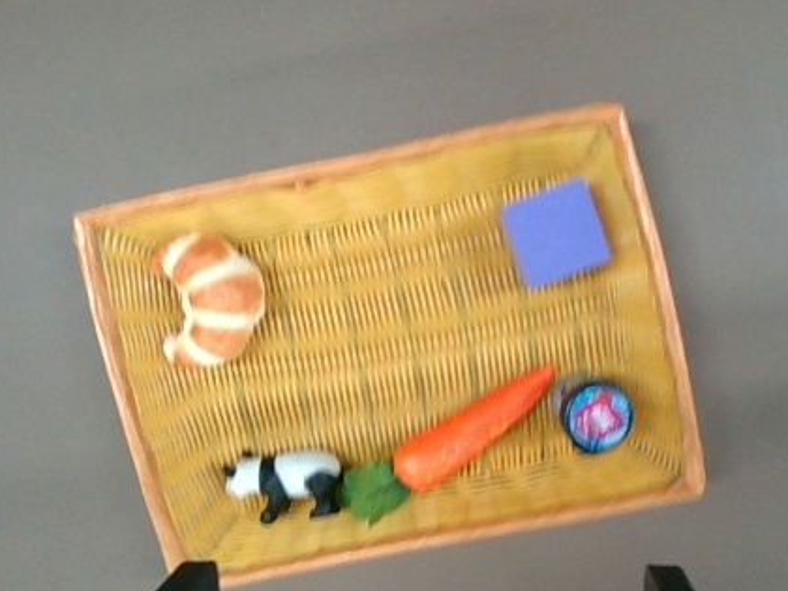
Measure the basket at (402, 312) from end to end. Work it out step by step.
Real size ≈ 39.4 cm
Opposite edges: (119, 409), (671, 295)
Size in pixels = √((671 - 119)² + (409 - 295)²) = 564 px
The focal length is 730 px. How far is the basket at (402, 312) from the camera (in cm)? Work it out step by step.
Distance = focal length · real size / size in pixels = 730 · 39.4 / 564 = 51.0 cm
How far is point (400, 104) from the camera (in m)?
0.563
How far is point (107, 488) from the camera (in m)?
0.580
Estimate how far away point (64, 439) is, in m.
0.578
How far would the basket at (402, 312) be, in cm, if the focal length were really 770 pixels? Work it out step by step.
Distance = focal length · real size / size in pixels = 770 · 39.4 / 564 = 53.8 cm
